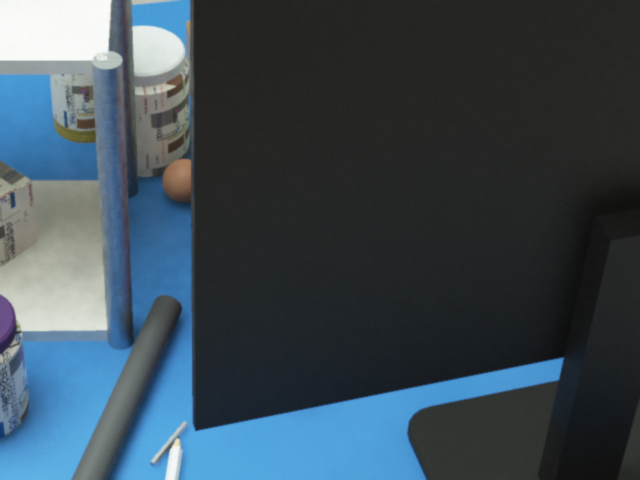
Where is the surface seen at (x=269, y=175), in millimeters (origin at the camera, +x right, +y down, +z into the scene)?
(-30, -38, 955)

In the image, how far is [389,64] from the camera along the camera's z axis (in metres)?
0.93

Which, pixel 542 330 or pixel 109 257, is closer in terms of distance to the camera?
pixel 542 330

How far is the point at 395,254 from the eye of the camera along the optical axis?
103.4 centimetres

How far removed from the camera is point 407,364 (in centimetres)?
111.1

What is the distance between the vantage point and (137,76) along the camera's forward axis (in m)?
1.42

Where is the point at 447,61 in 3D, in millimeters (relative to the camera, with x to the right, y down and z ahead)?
(74, -104, 937)

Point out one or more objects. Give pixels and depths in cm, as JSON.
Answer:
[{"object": "ball", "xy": [178, 180], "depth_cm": 144.9}]

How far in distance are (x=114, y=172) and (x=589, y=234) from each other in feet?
1.19

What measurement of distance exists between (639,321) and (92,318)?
47.2 cm

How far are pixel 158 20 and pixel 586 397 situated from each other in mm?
730

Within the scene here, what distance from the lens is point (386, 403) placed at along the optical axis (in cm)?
130.7

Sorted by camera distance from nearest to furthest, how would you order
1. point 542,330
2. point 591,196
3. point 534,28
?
point 534,28
point 591,196
point 542,330

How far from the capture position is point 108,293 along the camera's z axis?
1.29 meters

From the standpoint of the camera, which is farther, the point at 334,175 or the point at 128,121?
the point at 128,121

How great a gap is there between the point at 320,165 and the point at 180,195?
0.51m

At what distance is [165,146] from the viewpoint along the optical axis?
4.839 ft

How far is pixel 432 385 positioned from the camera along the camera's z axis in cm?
132.5
